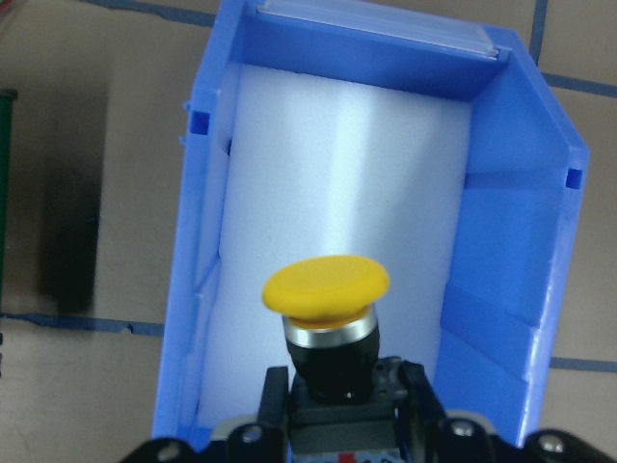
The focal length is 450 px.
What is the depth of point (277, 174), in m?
0.321
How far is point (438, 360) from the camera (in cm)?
34.6
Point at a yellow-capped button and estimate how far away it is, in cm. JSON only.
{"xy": [328, 290], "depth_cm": 14.2}
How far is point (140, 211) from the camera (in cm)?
34.0
